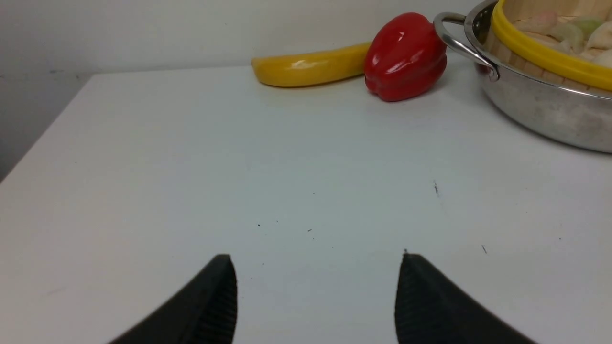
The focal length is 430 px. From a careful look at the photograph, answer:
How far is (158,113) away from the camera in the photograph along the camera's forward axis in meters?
0.470

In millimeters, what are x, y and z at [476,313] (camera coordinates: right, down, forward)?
(33, 27, 85)

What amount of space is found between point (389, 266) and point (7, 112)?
0.563 meters

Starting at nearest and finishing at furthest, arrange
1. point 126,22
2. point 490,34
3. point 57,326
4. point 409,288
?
point 409,288 → point 57,326 → point 490,34 → point 126,22

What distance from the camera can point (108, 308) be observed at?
0.932 ft

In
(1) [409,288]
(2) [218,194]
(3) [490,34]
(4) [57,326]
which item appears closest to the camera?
(1) [409,288]

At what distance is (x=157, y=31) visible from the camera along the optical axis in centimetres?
51.9

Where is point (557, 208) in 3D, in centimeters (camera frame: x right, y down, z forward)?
(19.6, 2.4, 34.1)

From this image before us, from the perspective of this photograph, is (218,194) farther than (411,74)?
No

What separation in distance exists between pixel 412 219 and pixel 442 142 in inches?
4.33

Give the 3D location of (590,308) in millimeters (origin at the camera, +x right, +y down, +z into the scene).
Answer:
(178, 83, 273)

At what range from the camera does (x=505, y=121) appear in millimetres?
436

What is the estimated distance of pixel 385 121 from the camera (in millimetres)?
444

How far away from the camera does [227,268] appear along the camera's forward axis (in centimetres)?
10.6

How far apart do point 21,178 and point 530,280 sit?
42.7 cm

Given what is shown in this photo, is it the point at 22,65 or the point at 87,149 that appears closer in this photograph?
the point at 87,149

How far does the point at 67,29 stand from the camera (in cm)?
51.2

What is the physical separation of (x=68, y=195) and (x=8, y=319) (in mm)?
121

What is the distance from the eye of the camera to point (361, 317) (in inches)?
10.76

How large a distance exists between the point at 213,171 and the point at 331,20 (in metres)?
0.250

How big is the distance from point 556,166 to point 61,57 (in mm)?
561

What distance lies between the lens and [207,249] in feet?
1.052

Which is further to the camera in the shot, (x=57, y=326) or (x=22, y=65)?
(x=22, y=65)
